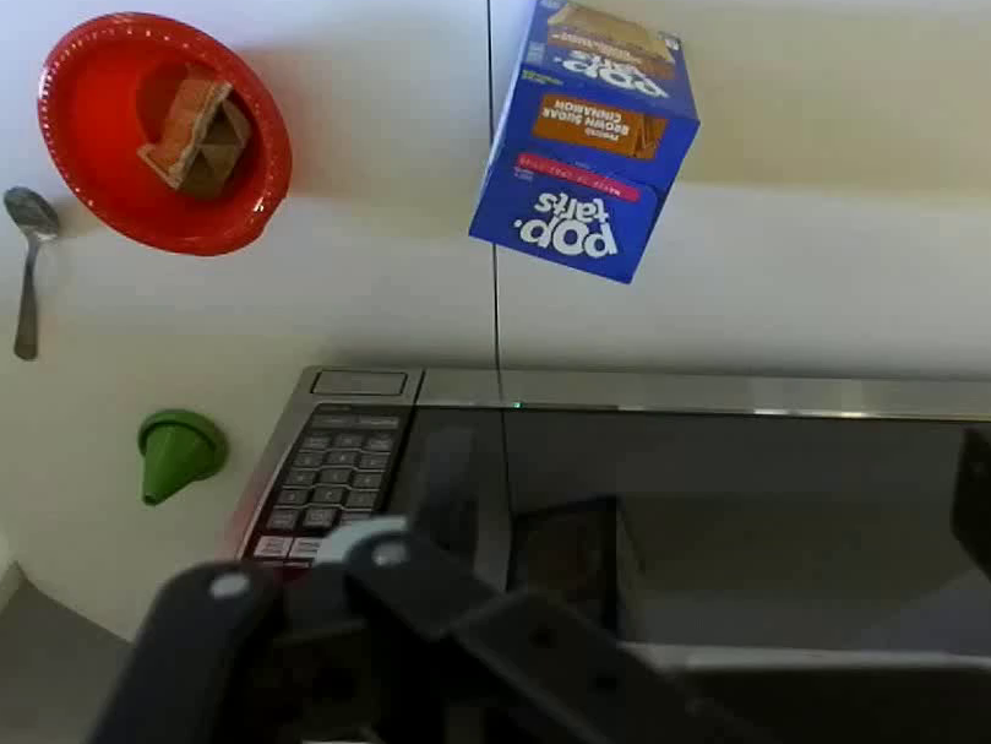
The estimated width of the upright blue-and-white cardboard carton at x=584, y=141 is 88 millimetres.
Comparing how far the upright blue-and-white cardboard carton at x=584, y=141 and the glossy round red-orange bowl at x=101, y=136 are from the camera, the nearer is the upright blue-and-white cardboard carton.
